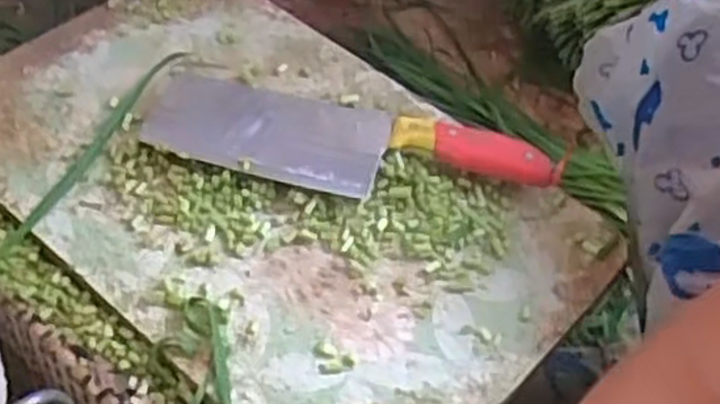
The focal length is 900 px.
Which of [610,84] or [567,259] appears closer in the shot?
[567,259]

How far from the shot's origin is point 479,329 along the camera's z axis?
588 mm

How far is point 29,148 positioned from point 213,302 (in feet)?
0.628

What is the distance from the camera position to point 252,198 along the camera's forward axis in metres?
0.632

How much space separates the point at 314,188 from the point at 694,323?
0.357 meters

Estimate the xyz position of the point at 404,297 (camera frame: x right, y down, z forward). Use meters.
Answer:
(0.029, 0.063, 0.600)

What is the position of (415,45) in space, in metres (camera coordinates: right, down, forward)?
(0.073, -0.207, 1.194)

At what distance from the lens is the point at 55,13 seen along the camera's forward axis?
1218mm

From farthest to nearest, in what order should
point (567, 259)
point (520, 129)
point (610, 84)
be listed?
1. point (520, 129)
2. point (610, 84)
3. point (567, 259)

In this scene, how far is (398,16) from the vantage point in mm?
1278

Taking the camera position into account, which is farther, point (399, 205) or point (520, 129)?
point (520, 129)

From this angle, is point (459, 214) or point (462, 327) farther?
point (459, 214)

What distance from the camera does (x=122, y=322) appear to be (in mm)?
569

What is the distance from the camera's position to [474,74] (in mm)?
1200

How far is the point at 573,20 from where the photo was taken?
3.866 feet

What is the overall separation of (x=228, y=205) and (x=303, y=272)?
0.073 metres

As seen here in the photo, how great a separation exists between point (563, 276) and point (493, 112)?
0.431m

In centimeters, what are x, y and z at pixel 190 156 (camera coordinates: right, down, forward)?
(-12.1, -3.2, 64.3)

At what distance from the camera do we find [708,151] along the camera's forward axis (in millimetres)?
571

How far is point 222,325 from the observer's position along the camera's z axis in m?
0.569

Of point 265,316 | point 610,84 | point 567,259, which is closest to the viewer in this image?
point 265,316

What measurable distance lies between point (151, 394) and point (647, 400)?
33.4 cm

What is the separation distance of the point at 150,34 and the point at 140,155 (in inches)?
5.66
